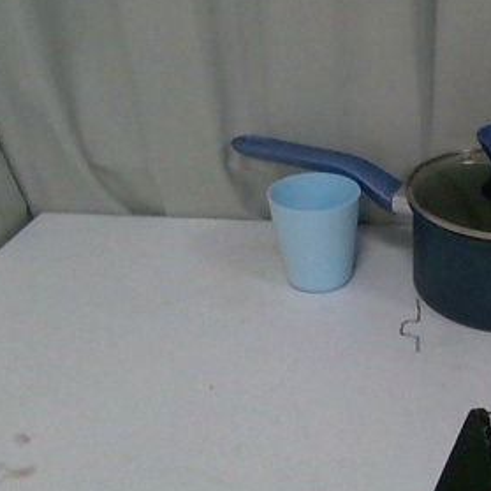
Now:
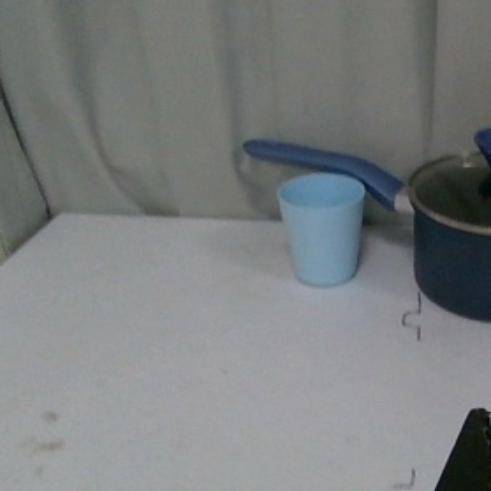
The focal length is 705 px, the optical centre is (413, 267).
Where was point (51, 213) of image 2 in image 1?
[32, 213]
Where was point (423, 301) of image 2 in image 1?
[422, 309]
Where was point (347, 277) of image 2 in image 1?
[342, 282]
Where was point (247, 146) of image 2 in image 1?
[236, 143]
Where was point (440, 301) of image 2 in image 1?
[441, 309]
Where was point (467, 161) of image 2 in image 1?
[468, 158]
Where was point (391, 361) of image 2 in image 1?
[388, 375]
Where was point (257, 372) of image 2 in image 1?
[245, 387]
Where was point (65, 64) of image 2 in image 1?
[42, 56]
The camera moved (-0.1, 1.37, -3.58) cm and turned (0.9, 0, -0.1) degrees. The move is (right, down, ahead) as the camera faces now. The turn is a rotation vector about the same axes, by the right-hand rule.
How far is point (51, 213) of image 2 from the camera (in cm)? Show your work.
In image 1: (32, 213)
Lens distortion: small
Without the rotation = (32, 213) rotated by (-0.9, 0, 0.1) degrees = (32, 223)
Shift in x = 32 - 51 = -19 px
Pixels from centre = 32 - 413 = -381 px
Depth = (focal length * move right - pixels from centre * move ahead) / shift = (705 * (-0.1) - (-381) * (-3.58)) / (-19) = (-70.5 - 1363.98) / (-19) = -1434.48 / (-19) = 75.5 cm
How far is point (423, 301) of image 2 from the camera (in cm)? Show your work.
In image 1: (422, 309)
Lens distortion: small
Without the rotation = (422, 309) rotated by (-0.9, 0, 0.1) degrees = (422, 320)
Shift in y = 320 - 301 = 19 px
Pixels from centre = 320 - 267 = 53 px
Depth = (focal length * move down - pixels from centre * move ahead) / shift = (705 * 1.37 - 53 * (-3.58)) / 19 = (965.85 - (-189.74)) / 19 = 1155.59 / 19 = 60.8 cm
